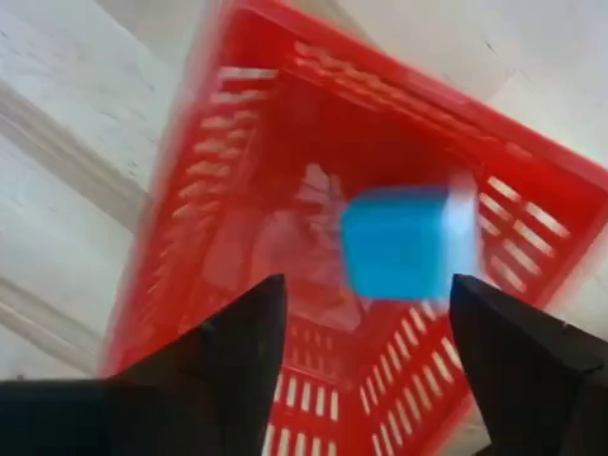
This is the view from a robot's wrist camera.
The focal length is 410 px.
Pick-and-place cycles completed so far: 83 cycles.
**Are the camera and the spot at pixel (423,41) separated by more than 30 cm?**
No

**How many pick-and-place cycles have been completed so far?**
A total of 83 cycles have been completed so far.

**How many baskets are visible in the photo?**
One basket

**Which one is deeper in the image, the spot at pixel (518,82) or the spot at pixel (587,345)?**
The spot at pixel (518,82)

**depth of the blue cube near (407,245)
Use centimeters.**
13.4 cm

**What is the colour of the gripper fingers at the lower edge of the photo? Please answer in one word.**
Black

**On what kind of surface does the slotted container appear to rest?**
The container appears to rest on a pale, whitish surface with darker beige bands.

